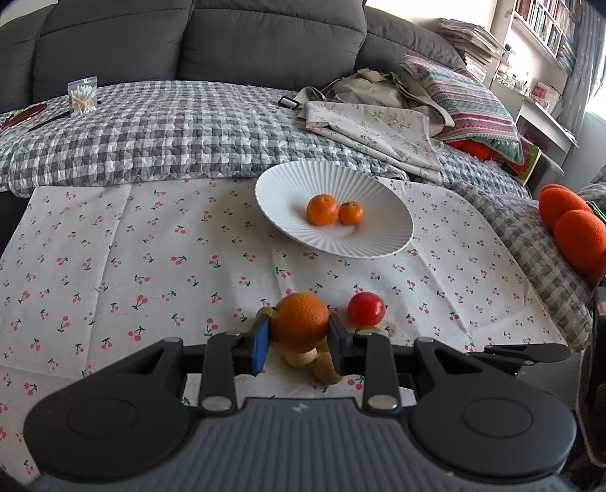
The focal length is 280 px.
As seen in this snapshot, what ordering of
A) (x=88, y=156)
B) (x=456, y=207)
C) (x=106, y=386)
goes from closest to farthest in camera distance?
(x=106, y=386)
(x=88, y=156)
(x=456, y=207)

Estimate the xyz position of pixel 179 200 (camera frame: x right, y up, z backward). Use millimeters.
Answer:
(-166, 75, -362)

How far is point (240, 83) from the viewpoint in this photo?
736mm

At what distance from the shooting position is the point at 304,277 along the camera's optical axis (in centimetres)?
30.6

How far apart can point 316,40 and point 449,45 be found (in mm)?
674

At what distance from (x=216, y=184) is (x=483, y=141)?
0.725 m

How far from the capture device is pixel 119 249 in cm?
27.9

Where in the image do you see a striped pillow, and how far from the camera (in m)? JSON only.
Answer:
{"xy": [466, 98], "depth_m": 0.600}

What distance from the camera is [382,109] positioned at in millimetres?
600

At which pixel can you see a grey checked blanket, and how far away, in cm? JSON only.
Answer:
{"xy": [152, 133], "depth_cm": 37.2}

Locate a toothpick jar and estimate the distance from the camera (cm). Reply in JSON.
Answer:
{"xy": [82, 94], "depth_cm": 37.9}

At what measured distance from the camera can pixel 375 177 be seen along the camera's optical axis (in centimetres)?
45.8

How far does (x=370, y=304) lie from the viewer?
264 mm

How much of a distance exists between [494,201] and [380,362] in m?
0.547

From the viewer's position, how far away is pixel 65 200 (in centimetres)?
30.7

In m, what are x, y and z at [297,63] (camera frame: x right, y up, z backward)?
(-0.004, 0.592, -0.730)

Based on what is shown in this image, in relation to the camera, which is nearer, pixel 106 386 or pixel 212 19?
pixel 106 386

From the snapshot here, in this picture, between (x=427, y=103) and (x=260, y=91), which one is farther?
(x=260, y=91)

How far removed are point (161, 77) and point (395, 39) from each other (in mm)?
844

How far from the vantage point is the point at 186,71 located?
0.695 metres
